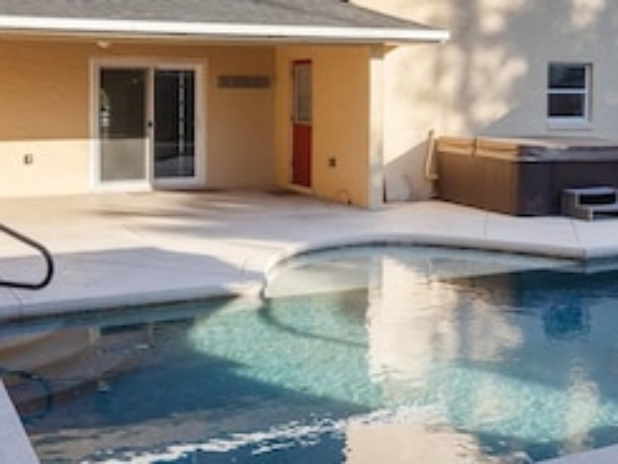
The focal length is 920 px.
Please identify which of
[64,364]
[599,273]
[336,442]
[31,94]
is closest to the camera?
[336,442]

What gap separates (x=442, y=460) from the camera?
526 centimetres

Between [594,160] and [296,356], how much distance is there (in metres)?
7.09

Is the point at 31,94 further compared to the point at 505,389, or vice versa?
the point at 31,94

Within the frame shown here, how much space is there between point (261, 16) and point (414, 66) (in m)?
3.04

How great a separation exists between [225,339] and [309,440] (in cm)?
206

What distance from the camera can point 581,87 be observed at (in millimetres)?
15018

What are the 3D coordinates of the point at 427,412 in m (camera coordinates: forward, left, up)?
(6.01, -0.76, -1.13)

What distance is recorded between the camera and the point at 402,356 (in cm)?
710

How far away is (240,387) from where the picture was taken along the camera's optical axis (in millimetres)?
6493

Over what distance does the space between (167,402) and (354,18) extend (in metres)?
7.01

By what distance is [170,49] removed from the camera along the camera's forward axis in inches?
565

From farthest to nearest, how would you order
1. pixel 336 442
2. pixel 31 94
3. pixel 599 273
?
pixel 31 94 > pixel 599 273 > pixel 336 442

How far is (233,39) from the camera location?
11263 mm

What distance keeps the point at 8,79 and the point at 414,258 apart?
6.88 meters

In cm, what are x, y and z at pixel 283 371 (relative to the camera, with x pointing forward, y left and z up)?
(678, 17, -99)

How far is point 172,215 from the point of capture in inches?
481

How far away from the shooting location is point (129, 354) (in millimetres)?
7148

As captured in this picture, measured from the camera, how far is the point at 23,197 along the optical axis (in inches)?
539

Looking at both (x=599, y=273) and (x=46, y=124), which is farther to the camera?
(x=46, y=124)

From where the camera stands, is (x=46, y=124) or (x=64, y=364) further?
(x=46, y=124)

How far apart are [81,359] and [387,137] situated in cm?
735

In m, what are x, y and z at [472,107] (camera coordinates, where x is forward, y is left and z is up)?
(14.04, -2.55, 1.93)
